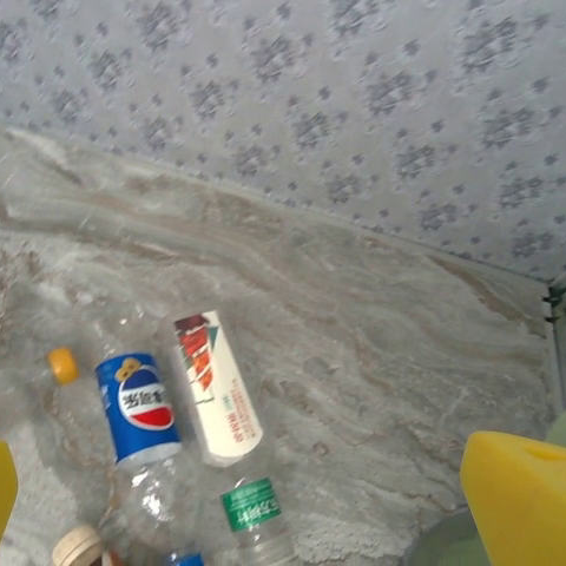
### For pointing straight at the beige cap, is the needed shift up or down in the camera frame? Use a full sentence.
In this camera frame, the fingers aim at the beige cap once they move down.

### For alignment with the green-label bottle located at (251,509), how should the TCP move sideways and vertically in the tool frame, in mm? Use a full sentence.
Pointing the fingers straight at the green-label bottle located at (251,509) calls for a shift of 13 mm right and 219 mm down.

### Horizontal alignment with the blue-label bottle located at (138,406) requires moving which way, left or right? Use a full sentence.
For alignment with the blue-label bottle located at (138,406), the direction of travel is left.

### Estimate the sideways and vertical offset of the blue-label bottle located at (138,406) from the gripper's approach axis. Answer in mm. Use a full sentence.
The in-plane displacement from the gripper axis to the blue-label bottle located at (138,406) amounts to 72 mm left and 160 mm down.

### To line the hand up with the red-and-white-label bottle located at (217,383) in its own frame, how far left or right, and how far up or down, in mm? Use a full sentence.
Aligning the claw with the red-and-white-label bottle located at (217,383) in the gripper's frame takes 13 mm left and 153 mm down.

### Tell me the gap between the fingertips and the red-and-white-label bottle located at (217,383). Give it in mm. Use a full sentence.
The separation between the fingertips and the red-and-white-label bottle located at (217,383) measures 272 mm.

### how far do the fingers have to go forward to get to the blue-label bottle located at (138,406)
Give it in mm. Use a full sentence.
Depth-wise, along the approach, the blue-label bottle located at (138,406) lies in front of the fingers by 206 mm.

